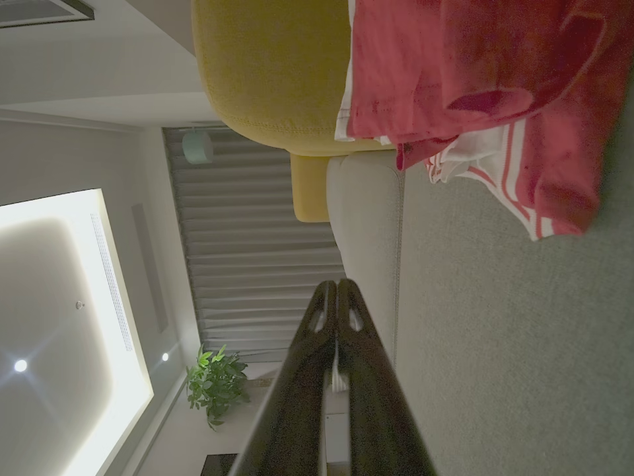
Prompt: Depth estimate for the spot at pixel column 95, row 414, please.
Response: 268 centimeters.

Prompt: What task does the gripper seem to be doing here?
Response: It seems to be picking up or tidying clothing on a sofa.

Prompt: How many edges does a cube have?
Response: Twelve edges

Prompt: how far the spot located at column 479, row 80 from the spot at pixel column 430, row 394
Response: 29 centimeters.

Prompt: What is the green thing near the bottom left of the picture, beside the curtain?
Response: It is a leafy houseplant.

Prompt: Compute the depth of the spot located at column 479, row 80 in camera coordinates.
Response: 10 centimeters.

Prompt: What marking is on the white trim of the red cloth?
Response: Red stripes

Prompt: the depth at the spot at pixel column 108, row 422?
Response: 282 centimeters.

